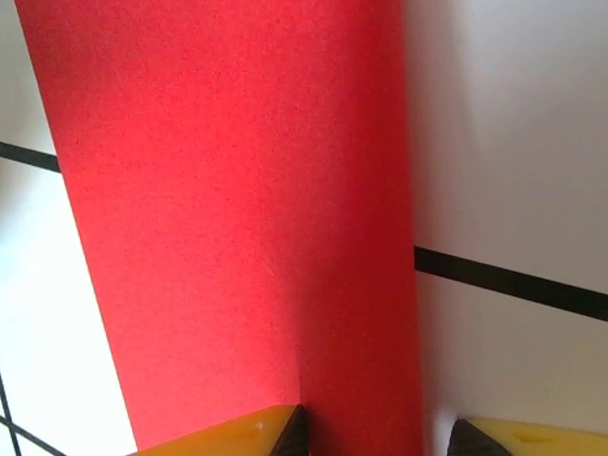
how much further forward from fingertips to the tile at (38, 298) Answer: 0.041 m
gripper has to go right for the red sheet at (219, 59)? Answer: no
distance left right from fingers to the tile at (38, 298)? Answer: left 0.090 m
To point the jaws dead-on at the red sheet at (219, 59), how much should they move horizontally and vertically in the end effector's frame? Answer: left 0.026 m / up 0.062 m
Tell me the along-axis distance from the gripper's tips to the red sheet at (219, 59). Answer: 0.010 m
